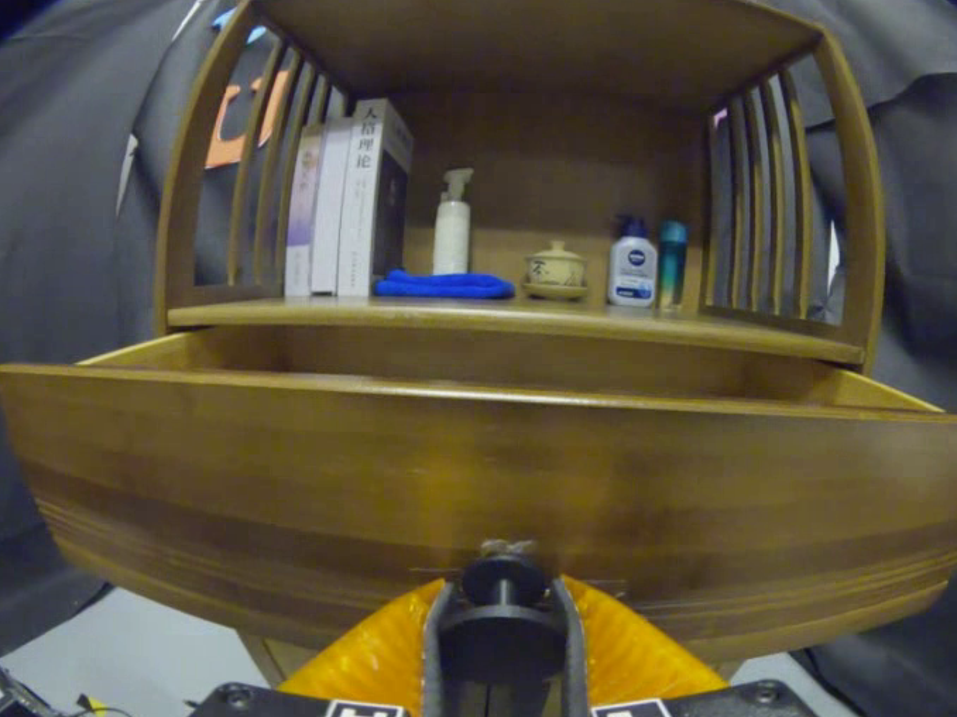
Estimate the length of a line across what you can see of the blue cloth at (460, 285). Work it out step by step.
True size: about 14.7 cm
Opposite edges: (376, 282), (513, 287)
Size in the image = sqrt((513 - 376)^2 + (287 - 282)^2) = 137 px
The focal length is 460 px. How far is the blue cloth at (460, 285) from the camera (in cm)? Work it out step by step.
Depth = focal length * true size / size in the image = 460 * 14.7 / 137 = 49.4 cm
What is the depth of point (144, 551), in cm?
15.5
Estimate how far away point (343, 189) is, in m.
0.413
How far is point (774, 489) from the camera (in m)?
0.141
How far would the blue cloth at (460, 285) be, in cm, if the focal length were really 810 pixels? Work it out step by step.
Depth = focal length * true size / size in the image = 810 * 14.7 / 137 = 86.9 cm
